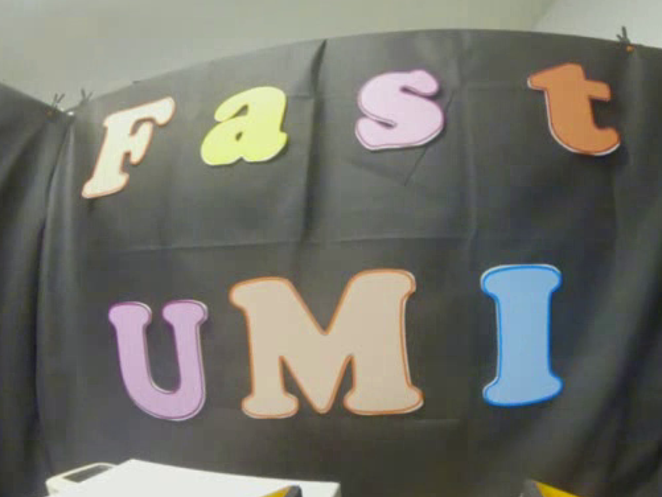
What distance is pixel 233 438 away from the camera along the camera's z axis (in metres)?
0.80

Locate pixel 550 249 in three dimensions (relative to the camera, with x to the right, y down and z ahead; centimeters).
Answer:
(42.5, -0.9, 74.8)

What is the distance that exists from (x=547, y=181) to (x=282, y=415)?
2.507ft

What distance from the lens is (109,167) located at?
1017mm

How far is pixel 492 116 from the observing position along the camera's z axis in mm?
823

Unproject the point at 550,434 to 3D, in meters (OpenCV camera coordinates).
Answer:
(0.428, 0.412, 0.676)

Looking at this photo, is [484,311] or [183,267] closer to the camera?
[484,311]

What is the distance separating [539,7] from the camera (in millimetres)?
1819

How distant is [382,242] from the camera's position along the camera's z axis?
32.02 inches

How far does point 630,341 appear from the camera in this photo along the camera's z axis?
66.1cm

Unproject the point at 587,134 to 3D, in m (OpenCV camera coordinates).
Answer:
(0.532, -0.305, 0.762)

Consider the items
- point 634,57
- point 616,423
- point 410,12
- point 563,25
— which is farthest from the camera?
point 410,12

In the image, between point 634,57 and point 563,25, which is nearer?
point 634,57

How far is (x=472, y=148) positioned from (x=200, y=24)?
2.02 m

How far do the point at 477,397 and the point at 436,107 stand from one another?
0.69 metres

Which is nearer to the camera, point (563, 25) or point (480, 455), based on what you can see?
point (480, 455)

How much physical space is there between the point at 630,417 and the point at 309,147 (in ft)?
3.13

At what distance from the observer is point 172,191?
3.117 feet

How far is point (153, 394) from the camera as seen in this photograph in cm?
85.8

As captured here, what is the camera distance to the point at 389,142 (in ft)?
2.82

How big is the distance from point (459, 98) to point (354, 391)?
73.3 cm

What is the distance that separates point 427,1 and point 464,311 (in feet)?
6.87

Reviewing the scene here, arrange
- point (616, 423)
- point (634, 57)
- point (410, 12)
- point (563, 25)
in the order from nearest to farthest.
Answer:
1. point (616, 423)
2. point (634, 57)
3. point (563, 25)
4. point (410, 12)
